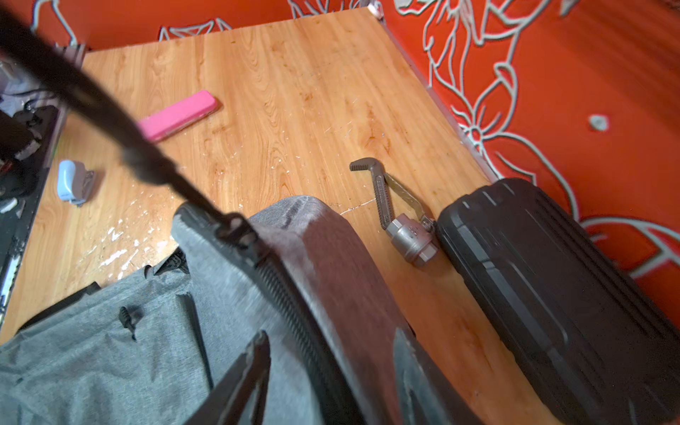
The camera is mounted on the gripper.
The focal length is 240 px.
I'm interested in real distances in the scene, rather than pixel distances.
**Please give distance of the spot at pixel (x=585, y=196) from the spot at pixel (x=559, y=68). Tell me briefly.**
About 16 cm.

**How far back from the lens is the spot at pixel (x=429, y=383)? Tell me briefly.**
7 cm or so.

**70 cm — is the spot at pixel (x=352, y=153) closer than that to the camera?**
Yep

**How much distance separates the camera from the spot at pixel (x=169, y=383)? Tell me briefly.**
Approximately 25 cm.

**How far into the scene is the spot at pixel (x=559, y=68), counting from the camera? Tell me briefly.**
Roughly 31 cm.

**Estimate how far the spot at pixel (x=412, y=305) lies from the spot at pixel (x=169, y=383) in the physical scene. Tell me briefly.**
Roughly 29 cm in a straight line.

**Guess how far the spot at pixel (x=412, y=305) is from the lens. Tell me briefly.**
31 cm or so.

